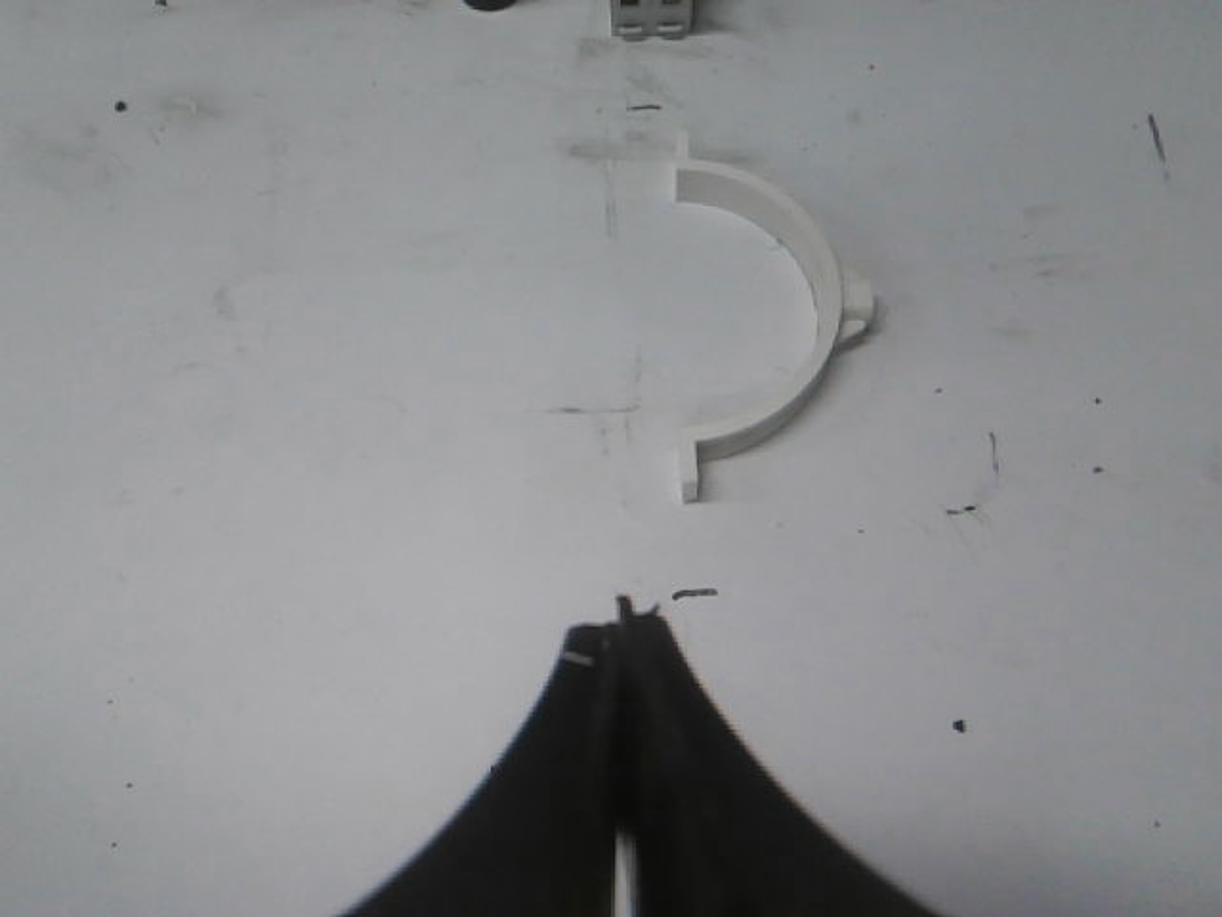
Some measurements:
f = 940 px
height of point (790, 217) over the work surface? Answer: 1.8 cm
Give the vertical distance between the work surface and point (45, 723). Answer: 0.0 cm
